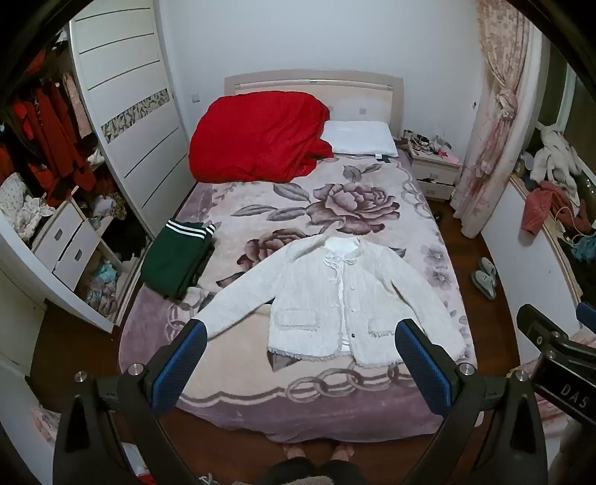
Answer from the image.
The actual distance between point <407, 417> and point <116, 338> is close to 158.7 centimetres.
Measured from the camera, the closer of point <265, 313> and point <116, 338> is point <265, 313>.
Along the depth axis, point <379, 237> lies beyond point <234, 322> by 23.4 centimetres.
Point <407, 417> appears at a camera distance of 49.6 centimetres.
